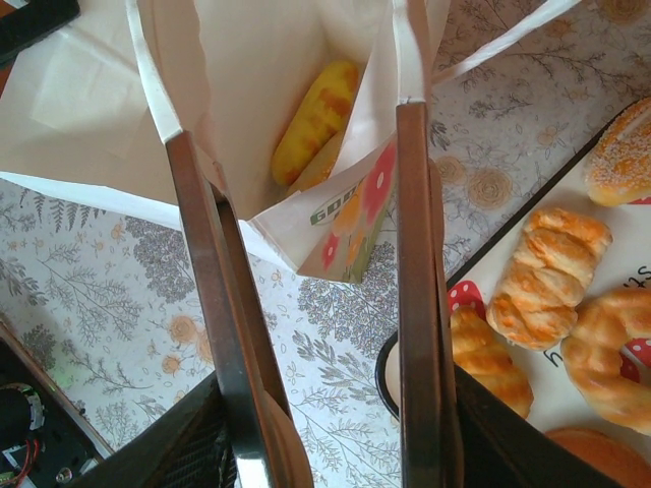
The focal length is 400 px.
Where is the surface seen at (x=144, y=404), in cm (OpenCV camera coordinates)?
(-19.2, 16.4, 41.3)

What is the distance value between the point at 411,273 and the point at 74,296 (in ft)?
1.59

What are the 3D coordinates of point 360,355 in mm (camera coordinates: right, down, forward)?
(31, 99, 365)

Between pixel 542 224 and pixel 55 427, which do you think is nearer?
pixel 542 224

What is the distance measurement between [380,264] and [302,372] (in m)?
0.13

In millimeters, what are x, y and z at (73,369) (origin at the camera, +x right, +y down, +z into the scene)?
(-285, 137, 441)

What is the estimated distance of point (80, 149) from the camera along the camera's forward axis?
0.17 m

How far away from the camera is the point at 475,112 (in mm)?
369

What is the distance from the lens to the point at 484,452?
7.1cm

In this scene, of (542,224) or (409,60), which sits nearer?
(409,60)

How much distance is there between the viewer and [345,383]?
0.36 meters

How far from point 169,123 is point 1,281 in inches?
21.21

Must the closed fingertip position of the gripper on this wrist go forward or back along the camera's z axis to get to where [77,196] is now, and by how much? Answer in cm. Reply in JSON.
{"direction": "forward", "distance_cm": 7.5}

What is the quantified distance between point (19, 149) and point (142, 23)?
100mm

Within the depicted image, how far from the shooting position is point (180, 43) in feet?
0.34

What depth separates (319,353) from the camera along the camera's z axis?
1.230 feet

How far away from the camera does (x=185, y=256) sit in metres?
0.42

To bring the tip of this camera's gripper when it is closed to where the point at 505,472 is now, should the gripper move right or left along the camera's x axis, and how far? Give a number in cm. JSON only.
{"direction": "right", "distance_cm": 2.7}

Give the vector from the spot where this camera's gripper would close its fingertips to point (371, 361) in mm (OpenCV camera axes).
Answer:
(39, 72, 266)

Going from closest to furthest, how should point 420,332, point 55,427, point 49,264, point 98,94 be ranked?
1. point 420,332
2. point 98,94
3. point 55,427
4. point 49,264

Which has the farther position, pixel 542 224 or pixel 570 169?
pixel 570 169

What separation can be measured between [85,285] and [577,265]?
0.49 metres

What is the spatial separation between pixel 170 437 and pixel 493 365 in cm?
28.4

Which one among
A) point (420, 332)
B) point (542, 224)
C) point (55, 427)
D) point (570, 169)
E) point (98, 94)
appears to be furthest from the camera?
point (55, 427)

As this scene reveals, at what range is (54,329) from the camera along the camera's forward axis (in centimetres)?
45.4

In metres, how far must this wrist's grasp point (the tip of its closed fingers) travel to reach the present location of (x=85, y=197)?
0.14

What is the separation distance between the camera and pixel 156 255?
0.43m
